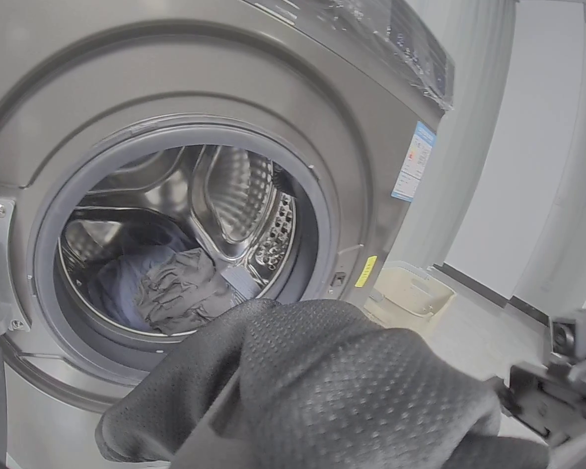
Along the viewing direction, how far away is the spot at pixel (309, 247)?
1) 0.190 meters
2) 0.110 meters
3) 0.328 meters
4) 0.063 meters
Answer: 3)
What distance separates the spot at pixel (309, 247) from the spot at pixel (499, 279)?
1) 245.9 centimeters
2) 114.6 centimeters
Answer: 1)
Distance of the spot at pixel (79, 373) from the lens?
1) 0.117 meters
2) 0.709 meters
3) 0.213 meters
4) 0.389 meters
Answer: 3)
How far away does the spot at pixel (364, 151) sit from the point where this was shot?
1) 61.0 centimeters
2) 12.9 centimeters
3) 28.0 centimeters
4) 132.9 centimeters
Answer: 3)
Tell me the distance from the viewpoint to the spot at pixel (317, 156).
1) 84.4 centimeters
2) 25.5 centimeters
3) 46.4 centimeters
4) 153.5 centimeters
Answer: 2)
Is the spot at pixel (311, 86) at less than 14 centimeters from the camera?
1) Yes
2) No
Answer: 2)
